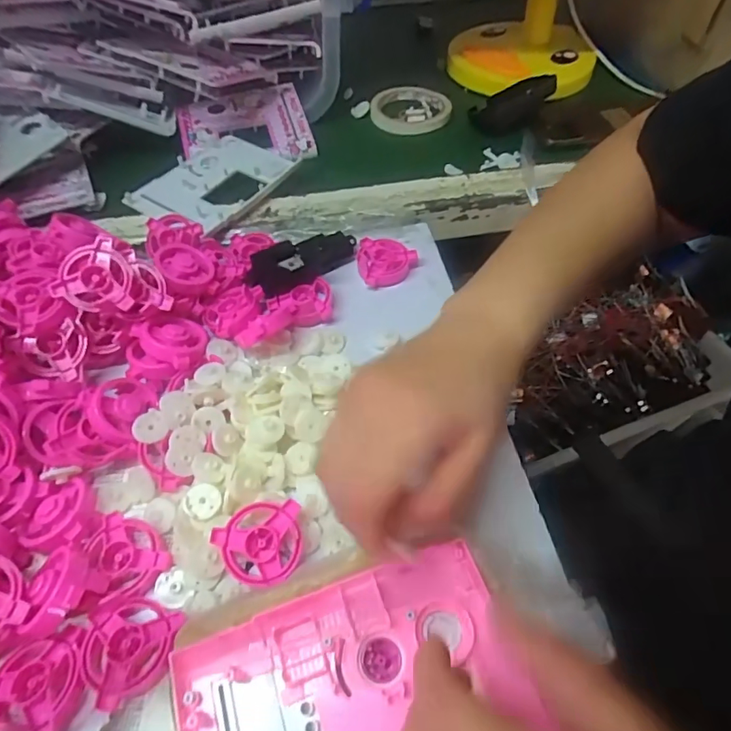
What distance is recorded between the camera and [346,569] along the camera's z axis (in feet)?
0.87

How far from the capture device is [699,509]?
343mm

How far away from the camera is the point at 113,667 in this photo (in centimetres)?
26.4

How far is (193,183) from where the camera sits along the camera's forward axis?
20.25 inches

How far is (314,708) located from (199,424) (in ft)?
0.62

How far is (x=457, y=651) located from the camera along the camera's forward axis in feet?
0.82

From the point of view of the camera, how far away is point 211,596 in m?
0.29

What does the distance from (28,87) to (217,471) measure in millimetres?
454

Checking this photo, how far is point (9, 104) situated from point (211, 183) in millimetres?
221

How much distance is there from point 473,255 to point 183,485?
0.39m

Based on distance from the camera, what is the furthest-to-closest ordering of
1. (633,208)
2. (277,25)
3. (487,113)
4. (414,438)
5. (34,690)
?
1. (487,113)
2. (277,25)
3. (633,208)
4. (34,690)
5. (414,438)

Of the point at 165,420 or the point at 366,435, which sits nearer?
the point at 366,435

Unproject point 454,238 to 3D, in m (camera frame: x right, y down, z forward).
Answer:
(0.097, -0.137, 0.534)

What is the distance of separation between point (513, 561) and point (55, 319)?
35.8 cm

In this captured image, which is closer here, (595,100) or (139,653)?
(139,653)

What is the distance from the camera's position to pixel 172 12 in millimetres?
501

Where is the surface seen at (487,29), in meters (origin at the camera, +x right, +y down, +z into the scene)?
(0.173, -0.478, 0.708)

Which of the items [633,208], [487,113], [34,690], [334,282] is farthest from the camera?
[487,113]

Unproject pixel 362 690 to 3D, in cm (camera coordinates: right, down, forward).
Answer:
(-0.1, 16.2, 24.3)

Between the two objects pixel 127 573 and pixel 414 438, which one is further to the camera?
pixel 127 573

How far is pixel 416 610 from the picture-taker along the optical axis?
0.859 feet

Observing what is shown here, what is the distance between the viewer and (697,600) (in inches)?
12.63

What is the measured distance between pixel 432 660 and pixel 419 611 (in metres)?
0.07
